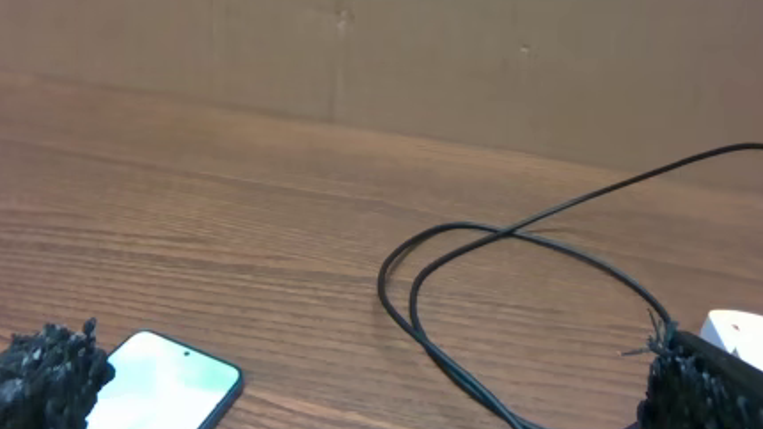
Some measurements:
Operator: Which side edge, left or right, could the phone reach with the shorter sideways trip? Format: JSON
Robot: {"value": "left"}
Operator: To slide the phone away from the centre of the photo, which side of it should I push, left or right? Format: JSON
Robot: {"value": "right"}
